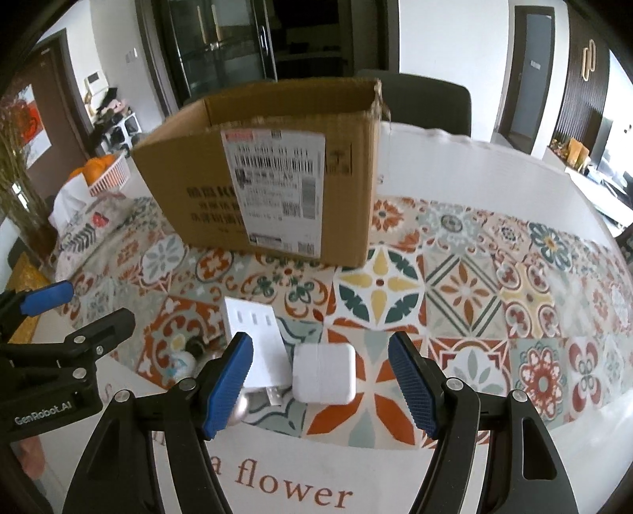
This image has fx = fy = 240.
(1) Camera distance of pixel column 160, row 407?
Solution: 6.3 centimeters
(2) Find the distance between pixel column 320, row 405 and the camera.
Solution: 17.1 centimeters
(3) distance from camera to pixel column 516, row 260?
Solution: 23.1 centimeters
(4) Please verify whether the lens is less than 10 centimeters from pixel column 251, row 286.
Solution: no
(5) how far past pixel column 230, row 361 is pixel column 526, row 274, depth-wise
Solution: 12.8 centimeters
